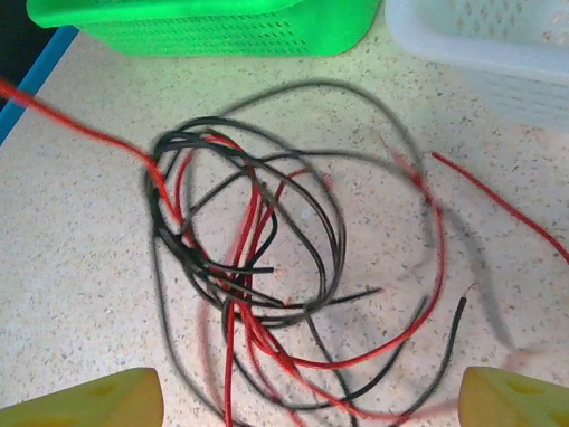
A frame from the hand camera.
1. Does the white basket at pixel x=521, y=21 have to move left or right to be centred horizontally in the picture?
left
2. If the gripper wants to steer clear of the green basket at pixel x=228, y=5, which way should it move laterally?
right
